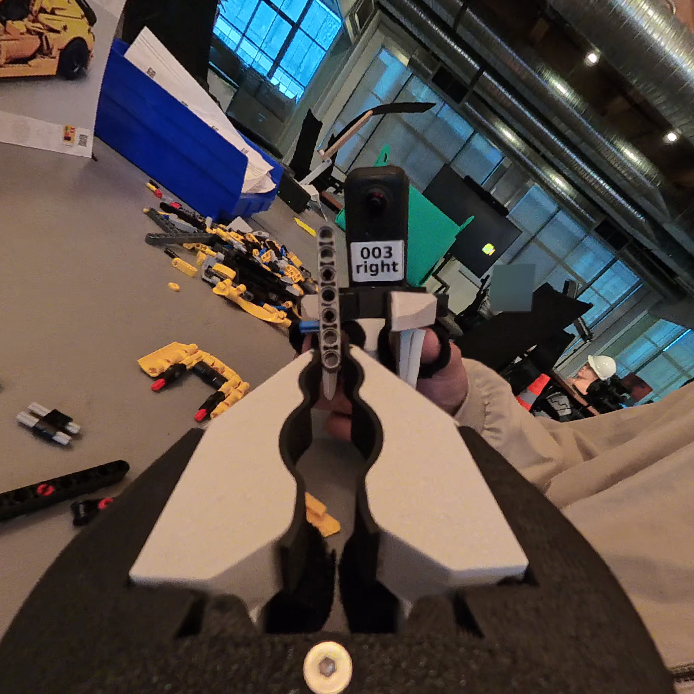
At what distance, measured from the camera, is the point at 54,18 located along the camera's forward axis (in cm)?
37.7

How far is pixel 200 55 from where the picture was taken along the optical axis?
1520mm

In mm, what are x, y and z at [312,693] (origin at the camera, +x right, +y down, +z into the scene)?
(-4, 41, 43)

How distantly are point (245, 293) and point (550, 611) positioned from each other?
0.409 meters

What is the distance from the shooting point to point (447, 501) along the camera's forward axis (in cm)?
7.5

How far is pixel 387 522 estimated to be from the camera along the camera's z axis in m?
0.069

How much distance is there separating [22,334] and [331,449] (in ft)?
0.687

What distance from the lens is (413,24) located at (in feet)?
17.807

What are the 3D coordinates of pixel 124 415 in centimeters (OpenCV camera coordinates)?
(-12.2, 4.0, 21.4)

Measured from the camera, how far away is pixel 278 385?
0.109 metres

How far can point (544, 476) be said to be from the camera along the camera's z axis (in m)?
0.359

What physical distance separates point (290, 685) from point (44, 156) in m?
0.520

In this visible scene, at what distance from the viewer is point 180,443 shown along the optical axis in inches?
3.45

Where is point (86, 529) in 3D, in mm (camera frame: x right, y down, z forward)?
(-46, 33, 67)

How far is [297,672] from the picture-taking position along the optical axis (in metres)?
0.045
